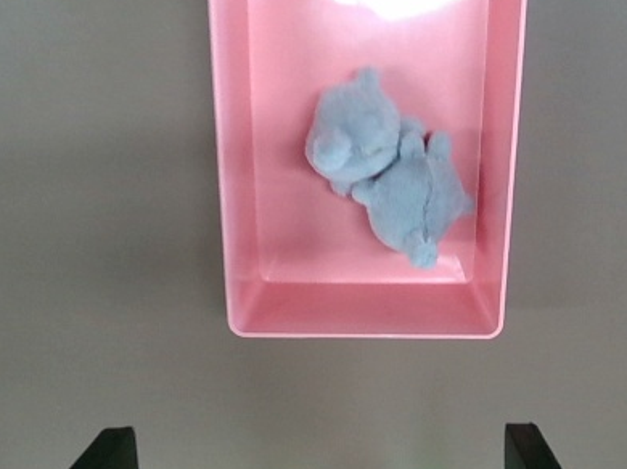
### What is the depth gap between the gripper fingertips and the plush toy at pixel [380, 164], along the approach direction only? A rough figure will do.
393 mm

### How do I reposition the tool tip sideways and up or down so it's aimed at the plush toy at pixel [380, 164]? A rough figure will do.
right 30 mm, up 54 mm

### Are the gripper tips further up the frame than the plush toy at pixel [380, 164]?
no

